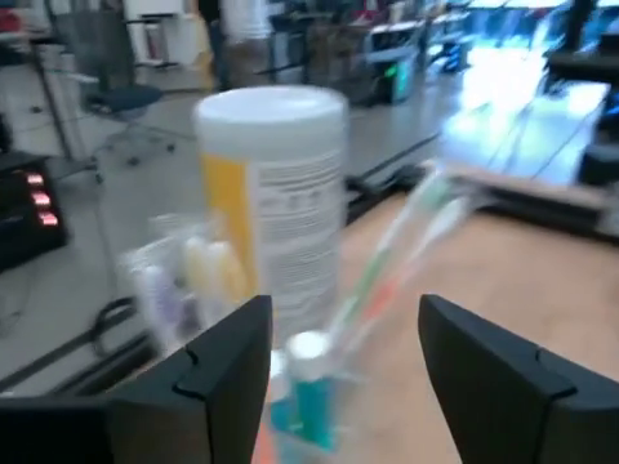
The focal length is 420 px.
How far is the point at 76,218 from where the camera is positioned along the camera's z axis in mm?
2501

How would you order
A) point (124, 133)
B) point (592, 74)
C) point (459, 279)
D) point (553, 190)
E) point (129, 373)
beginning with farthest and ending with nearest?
point (124, 133), point (592, 74), point (553, 190), point (459, 279), point (129, 373)

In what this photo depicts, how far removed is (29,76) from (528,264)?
3074mm

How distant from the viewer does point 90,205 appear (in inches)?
104.73

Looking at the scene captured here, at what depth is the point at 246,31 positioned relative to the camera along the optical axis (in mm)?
3137

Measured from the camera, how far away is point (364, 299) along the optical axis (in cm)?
29.5

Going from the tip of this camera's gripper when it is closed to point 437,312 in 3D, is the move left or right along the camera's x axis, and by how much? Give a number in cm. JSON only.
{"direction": "right", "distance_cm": 2.0}

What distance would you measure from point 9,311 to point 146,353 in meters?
1.823

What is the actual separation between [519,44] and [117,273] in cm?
470.9

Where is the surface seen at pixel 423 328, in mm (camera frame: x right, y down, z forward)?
(28, 24, 103)

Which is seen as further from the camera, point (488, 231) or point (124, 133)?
point (124, 133)

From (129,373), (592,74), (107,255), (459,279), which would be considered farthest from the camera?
(107,255)

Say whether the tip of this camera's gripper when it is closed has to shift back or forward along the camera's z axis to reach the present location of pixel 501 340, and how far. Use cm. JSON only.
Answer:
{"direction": "back", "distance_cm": 3.2}

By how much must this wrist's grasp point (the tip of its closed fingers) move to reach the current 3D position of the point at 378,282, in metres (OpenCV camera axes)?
(0.039, 0.016, 0.185)

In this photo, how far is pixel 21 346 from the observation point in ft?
5.157

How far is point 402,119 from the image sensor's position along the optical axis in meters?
4.156

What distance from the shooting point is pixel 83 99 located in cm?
315.8

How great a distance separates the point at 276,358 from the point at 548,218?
18.31 inches

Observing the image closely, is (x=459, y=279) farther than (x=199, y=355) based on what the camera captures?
Yes

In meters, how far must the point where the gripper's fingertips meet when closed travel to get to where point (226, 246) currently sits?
0.115

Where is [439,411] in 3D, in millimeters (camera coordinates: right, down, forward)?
(98, 136, 315)

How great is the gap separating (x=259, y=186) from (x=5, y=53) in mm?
2853

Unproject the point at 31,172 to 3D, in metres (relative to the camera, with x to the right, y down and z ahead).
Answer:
(-1.373, -0.296, 2.034)

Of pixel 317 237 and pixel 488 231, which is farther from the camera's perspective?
pixel 488 231

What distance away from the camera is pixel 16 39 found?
2363mm

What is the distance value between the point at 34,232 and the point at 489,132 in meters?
3.423

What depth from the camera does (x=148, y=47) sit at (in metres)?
4.310
